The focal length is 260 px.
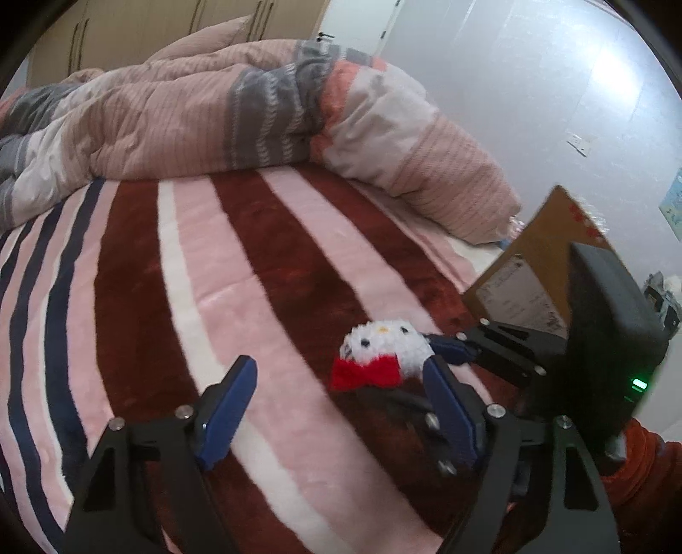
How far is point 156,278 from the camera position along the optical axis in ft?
0.62

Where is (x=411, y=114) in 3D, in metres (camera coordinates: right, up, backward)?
(0.096, 0.234, -0.286)

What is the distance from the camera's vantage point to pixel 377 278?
26.1 centimetres

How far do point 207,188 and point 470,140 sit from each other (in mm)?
381

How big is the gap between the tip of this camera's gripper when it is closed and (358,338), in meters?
0.03

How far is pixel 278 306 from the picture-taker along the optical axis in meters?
0.21

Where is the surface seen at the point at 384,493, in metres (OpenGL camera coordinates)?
(0.031, -0.143, -0.139)

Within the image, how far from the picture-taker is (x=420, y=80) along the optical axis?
1802mm

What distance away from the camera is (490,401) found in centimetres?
20.9

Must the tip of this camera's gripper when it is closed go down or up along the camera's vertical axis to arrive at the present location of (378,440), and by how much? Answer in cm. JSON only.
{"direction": "down", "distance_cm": 7.4}

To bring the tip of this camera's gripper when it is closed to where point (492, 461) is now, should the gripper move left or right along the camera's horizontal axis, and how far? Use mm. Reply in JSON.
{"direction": "right", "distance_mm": 43}

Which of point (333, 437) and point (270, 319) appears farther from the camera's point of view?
point (270, 319)

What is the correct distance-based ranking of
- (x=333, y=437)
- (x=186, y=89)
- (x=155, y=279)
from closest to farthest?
1. (x=333, y=437)
2. (x=155, y=279)
3. (x=186, y=89)

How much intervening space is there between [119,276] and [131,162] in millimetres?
232

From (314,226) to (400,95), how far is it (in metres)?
0.23

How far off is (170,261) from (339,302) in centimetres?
16.3

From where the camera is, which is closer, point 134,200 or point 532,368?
point 532,368

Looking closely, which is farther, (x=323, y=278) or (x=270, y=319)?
(x=323, y=278)

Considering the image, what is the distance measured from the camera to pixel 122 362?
0.448ft

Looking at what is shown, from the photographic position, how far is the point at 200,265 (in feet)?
0.69

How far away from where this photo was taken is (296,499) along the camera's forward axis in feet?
0.41

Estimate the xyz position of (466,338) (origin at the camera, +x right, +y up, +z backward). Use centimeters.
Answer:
(8.8, -3.4, -16.4)

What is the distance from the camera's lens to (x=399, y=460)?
15.7 cm

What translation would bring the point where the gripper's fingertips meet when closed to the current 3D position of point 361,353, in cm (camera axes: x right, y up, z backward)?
(1.3, -0.3, -1.7)

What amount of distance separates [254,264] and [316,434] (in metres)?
0.15

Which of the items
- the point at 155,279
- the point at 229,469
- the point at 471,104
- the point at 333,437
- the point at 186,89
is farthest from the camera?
the point at 471,104

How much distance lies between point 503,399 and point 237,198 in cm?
38.0
